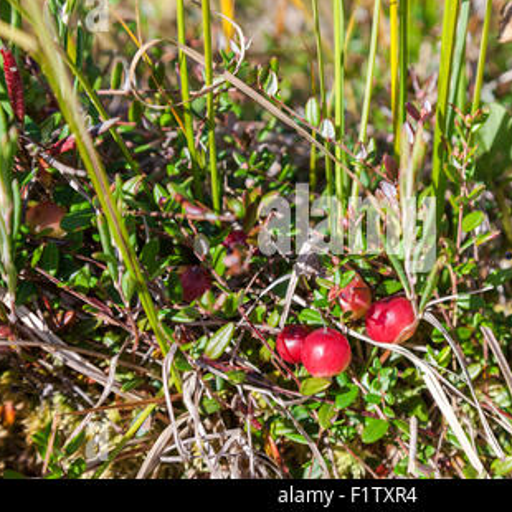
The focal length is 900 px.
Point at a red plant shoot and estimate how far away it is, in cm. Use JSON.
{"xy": [14, 85], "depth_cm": 24.1}
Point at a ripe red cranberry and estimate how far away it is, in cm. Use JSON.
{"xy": [390, 321], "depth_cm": 24.5}
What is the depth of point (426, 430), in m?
0.267
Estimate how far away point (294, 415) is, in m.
0.260
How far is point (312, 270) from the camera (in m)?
0.254
